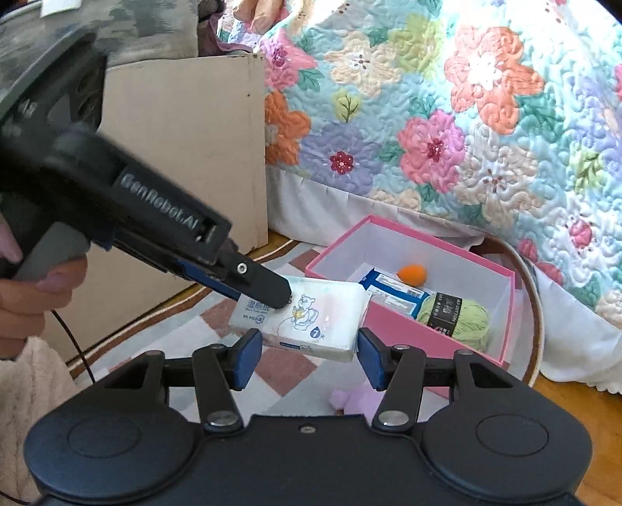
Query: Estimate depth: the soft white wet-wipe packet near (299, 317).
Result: 13.7 centimetres
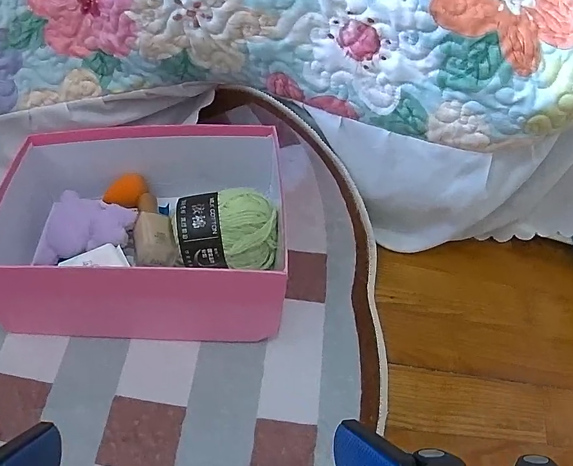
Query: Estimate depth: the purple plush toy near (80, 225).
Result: 46.1 centimetres
